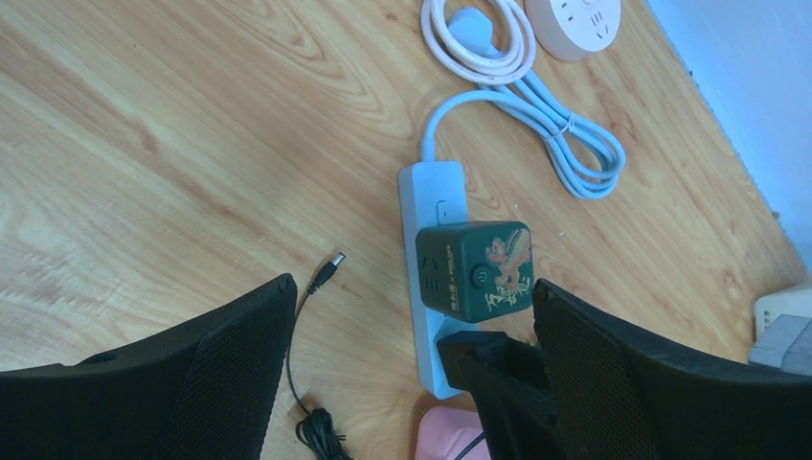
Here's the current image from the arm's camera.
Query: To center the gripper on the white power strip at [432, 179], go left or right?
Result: right
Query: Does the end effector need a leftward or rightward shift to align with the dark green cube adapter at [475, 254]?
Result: right
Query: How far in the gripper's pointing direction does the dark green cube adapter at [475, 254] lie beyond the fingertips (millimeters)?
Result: 65 millimeters
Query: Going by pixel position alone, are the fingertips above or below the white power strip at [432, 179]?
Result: below
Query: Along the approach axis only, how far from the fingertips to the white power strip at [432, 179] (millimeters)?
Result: 138 millimeters
